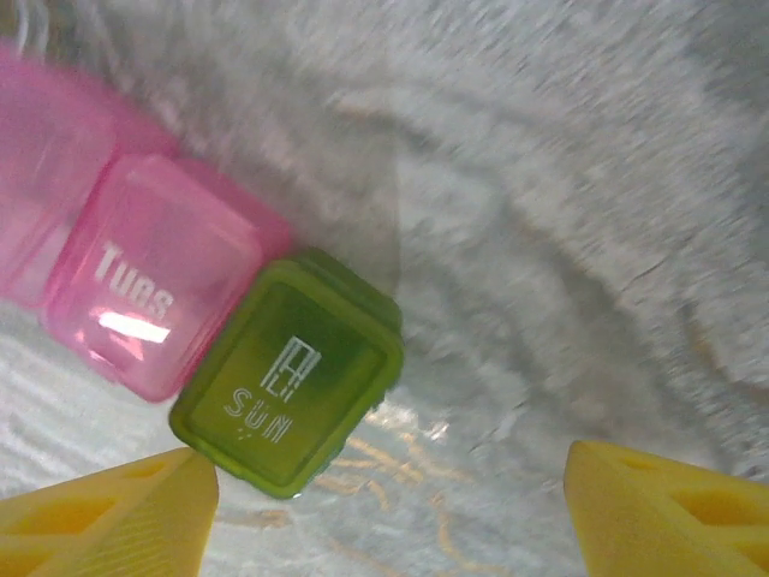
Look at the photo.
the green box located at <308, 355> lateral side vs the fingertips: left
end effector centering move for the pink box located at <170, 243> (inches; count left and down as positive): [+1, -2]
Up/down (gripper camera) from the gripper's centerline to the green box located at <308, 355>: up
